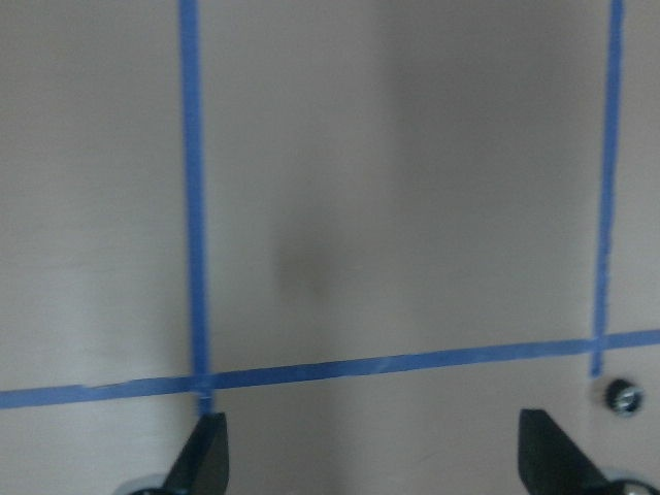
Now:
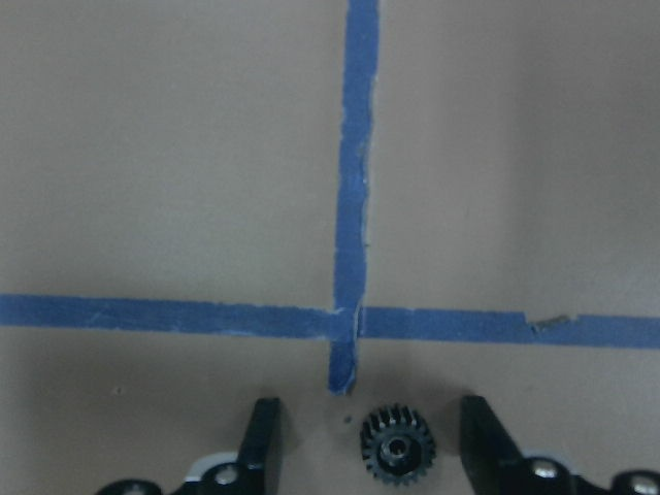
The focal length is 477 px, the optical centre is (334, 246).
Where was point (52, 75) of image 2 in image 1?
[256, 220]
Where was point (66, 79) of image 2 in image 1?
[265, 223]
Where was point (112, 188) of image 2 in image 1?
[292, 292]
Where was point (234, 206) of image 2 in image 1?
[368, 303]
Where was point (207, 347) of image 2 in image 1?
[347, 393]
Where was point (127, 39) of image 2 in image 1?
[305, 198]
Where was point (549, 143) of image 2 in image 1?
[557, 263]
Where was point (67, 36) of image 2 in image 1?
[267, 196]
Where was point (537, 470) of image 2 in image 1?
on the gripper
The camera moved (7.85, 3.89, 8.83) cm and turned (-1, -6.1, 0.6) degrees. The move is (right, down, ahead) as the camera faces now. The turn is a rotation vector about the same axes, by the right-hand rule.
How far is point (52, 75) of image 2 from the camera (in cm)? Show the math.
Same point in image 1: (256, 220)
Lens distortion: small
Without the rotation = (256, 220) rotated by (1, 6.1, -0.6) degrees = (307, 213)
Shift in x = 307 − 52 = 255 px
Pixels from centre = 307 − 334 = -27 px
Depth = (focal length × move right − pixels from centre × move ahead) ÷ shift = (477 × 7.85 − (-27) × 8.83) ÷ 255 = (3744.45 − (-238.41)) ÷ 255 = 3982.86 ÷ 255 = 15.6 cm
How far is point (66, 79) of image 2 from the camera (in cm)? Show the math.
Same point in image 1: (265, 223)
Lens distortion: small
Without the rotation = (265, 223) rotated by (1, 6.1, -0.6) degrees = (316, 215)
Shift in x = 316 − 66 = 250 px
Pixels from centre = 316 − 334 = -18 px
Depth = (focal length × move right − pixels from centre × move ahead) ÷ shift = (477 × 7.85 − (-18) × 8.83) ÷ 250 = (3744.45 − (-158.94)) ÷ 250 = 3903.39 ÷ 250 = 15.6 cm
